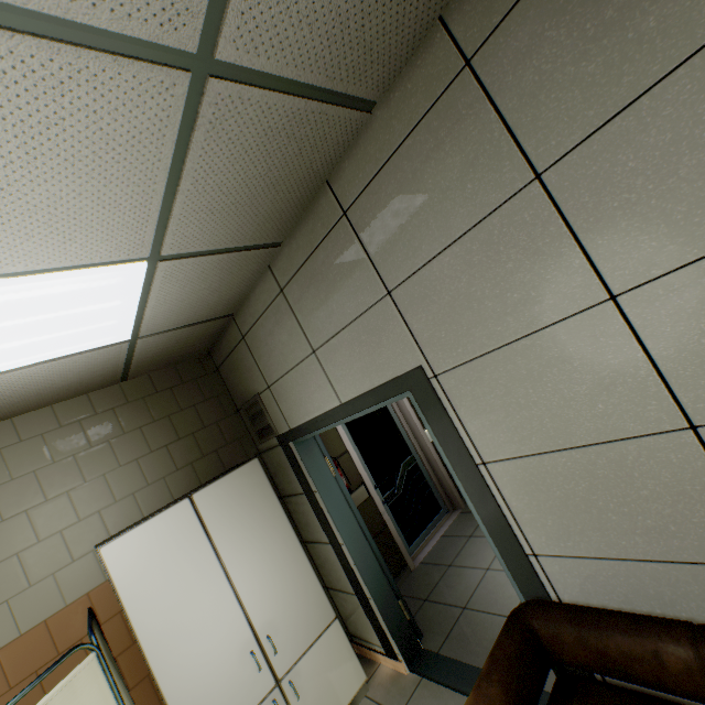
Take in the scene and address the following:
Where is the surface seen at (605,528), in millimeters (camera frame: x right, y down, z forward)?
(1030, 716, 1436)

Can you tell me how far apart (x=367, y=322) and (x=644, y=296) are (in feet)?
4.00

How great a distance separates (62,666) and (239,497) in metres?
1.51

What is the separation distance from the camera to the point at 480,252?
1.44 meters

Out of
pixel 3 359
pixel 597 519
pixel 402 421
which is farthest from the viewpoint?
pixel 402 421

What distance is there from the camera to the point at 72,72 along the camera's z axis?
891 mm

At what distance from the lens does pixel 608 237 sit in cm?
114

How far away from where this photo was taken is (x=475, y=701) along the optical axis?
54.0 inches

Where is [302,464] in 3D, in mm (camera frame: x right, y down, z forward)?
(-432, 965, 3041)

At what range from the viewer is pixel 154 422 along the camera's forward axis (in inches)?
129

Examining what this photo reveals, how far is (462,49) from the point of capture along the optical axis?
4.16ft

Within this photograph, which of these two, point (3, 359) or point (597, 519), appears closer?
point (597, 519)

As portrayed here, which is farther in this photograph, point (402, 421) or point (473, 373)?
point (402, 421)

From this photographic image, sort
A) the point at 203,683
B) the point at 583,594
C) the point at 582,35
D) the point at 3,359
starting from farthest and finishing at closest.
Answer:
1. the point at 203,683
2. the point at 3,359
3. the point at 583,594
4. the point at 582,35

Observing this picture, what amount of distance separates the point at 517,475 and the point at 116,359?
282cm

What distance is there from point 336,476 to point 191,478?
1352 mm

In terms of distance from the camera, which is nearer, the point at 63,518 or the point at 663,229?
the point at 663,229

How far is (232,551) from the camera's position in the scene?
270 cm

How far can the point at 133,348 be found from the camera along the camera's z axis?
269 centimetres

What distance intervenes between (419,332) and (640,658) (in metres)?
1.50

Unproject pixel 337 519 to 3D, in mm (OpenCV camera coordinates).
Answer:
(-127, 1429, 3018)

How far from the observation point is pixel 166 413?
3363 millimetres

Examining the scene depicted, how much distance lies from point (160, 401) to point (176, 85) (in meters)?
2.95
